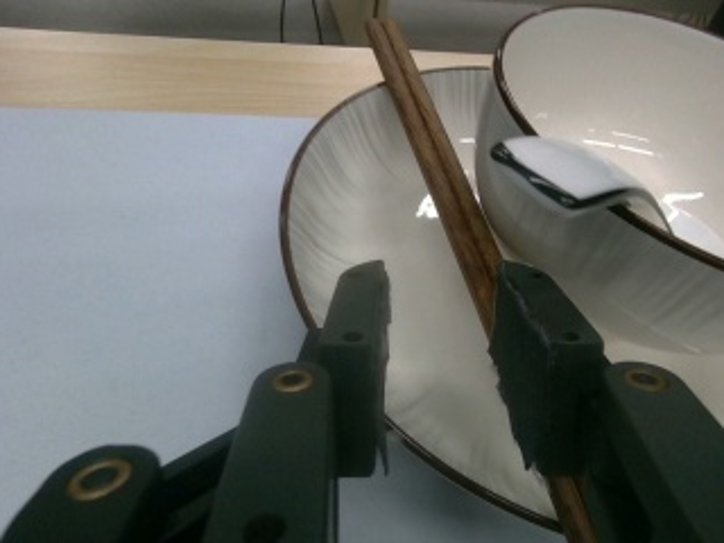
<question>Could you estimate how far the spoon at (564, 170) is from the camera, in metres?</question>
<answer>0.07 metres</answer>
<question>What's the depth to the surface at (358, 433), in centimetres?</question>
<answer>8 centimetres</answer>
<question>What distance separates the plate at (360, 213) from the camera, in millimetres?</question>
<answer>172 millimetres</answer>
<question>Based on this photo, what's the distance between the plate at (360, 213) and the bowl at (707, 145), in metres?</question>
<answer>0.12 metres</answer>
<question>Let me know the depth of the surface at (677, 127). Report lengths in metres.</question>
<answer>0.16 metres</answer>
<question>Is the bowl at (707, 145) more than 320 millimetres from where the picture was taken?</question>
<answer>no</answer>
